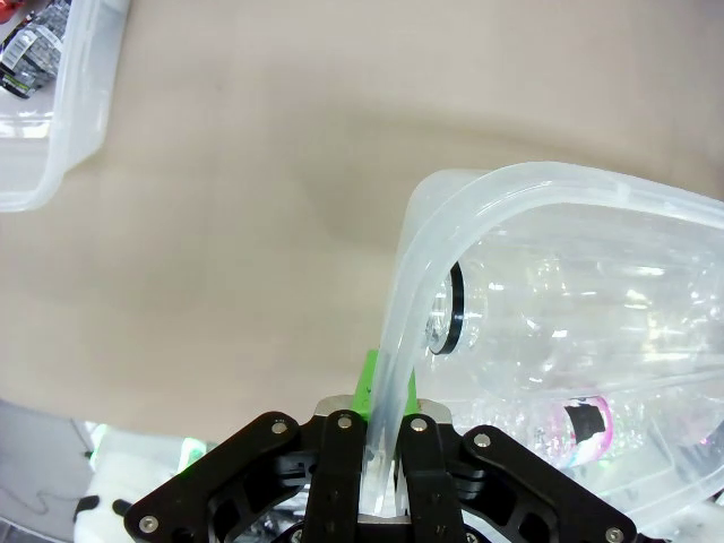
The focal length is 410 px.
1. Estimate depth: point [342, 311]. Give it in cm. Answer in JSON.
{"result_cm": 33.5}
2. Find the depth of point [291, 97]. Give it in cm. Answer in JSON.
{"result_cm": 26.3}
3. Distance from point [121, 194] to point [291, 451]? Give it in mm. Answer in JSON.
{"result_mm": 266}
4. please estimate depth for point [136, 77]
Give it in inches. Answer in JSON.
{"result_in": 9.5}
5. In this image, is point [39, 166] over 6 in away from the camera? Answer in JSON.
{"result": true}
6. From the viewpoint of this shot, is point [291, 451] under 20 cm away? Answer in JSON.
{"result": true}
